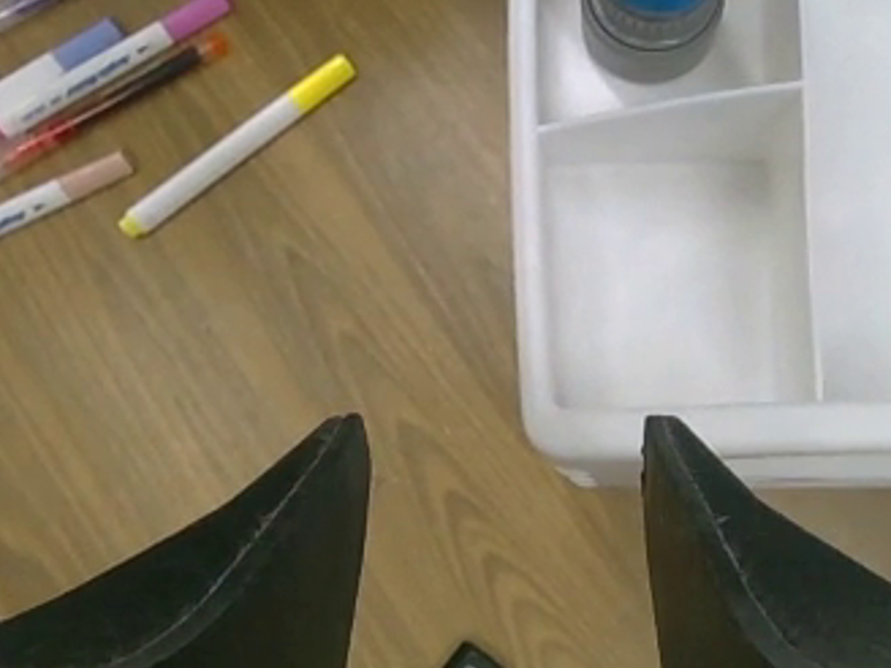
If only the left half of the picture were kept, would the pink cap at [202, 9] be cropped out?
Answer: no
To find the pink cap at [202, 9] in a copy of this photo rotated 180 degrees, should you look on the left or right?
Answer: right
